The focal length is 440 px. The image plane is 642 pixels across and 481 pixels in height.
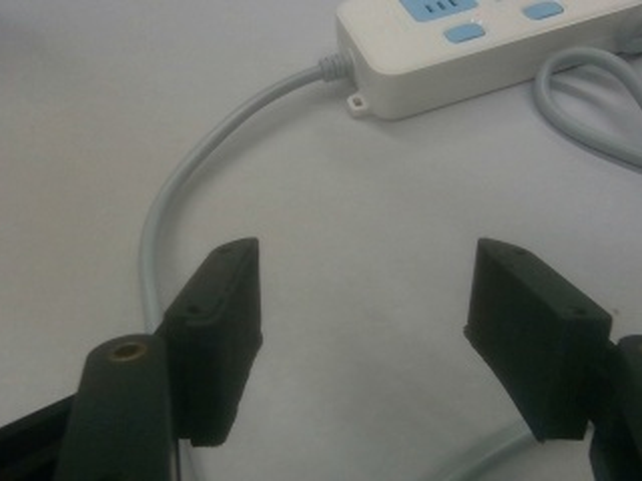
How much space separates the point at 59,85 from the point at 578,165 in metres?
0.294

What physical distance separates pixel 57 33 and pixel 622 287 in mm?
369

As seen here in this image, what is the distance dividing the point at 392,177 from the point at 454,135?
0.040 meters

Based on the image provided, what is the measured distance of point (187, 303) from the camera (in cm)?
7.5

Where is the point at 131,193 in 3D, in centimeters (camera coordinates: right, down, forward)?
(-9.2, -2.3, 21.3)

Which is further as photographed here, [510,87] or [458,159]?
[510,87]

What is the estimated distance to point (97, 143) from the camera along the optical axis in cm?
23.6

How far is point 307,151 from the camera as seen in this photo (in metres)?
0.215

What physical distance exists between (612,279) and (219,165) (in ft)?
0.580

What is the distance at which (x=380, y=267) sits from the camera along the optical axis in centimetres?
17.6

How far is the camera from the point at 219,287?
8.0 cm

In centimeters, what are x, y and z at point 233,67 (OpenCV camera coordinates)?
(-5.2, -10.3, 25.9)

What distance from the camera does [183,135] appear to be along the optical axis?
23.1 cm

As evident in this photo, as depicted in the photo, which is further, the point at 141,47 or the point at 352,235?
the point at 141,47

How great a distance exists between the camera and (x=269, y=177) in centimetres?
20.8

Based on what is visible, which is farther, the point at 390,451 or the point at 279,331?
the point at 279,331

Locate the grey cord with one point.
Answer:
[167, 189]

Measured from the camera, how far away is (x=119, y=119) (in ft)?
0.803
